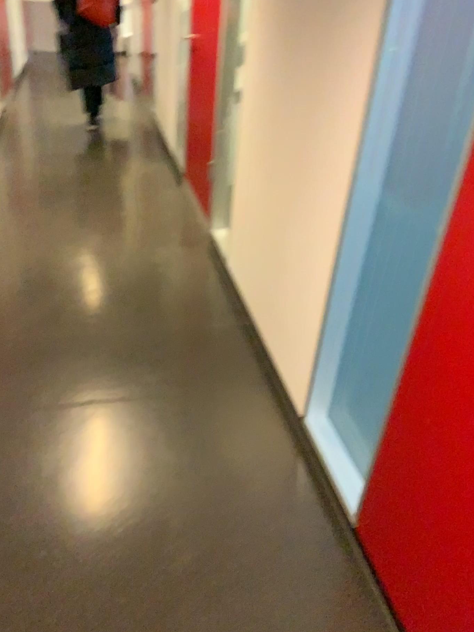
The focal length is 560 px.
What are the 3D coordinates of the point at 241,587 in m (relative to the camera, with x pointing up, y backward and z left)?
(-0.76, -1.58, -0.01)

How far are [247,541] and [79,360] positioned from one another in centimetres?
110

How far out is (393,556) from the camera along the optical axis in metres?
1.45

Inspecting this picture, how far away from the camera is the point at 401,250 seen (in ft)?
5.02

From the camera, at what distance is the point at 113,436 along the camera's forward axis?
203cm

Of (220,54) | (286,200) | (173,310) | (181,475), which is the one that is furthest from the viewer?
(220,54)

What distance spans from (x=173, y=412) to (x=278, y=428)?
407 millimetres

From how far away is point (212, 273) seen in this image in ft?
10.4

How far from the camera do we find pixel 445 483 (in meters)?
1.20

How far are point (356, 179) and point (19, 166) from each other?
3693mm

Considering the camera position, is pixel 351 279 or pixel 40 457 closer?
pixel 351 279

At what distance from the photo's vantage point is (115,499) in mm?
1796

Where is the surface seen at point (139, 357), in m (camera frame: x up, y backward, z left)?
(-0.18, -2.44, 0.42)

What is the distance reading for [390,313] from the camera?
5.19 ft

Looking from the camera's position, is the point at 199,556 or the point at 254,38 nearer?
the point at 199,556

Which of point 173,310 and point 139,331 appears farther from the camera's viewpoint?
point 173,310

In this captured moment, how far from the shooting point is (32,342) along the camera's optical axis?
8.14 feet

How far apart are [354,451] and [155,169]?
3.58 meters

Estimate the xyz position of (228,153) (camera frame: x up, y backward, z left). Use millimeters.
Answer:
(844, -2909, 44)

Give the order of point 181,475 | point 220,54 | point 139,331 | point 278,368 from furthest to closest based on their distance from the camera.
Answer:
point 220,54 > point 139,331 > point 278,368 > point 181,475

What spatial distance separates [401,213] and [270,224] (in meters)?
0.81

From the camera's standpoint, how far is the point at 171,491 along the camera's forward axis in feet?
6.06

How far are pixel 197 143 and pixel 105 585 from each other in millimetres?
2786
